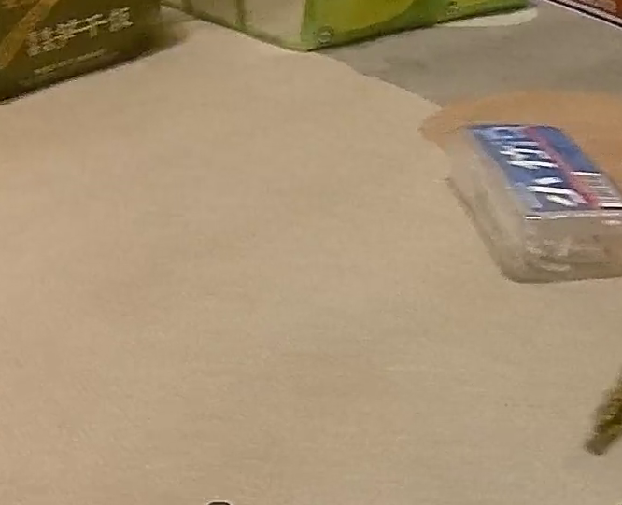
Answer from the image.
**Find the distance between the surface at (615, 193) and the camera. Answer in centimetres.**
26.4

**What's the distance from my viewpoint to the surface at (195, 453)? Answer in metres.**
0.196

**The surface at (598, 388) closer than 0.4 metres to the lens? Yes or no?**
Yes

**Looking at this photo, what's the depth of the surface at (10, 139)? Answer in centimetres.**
36.9

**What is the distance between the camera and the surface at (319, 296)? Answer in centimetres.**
25.4

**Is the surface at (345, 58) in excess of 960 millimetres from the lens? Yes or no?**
No

